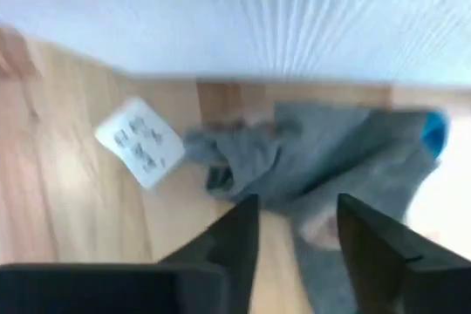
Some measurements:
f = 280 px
how much do i slide the jaws over and up or down so they're lined up on the white tag at x=139, y=140
Roughly is fine.
left 4 inches / up 0 inches

Are my finger tips less than 4 inches off from the crumpled grey garment at x=336, y=166? (Y/N)
Y

How far is it, along the gripper's heading, from the fingertips to the white tag at x=139, y=140? Roughly is fine.
3 inches

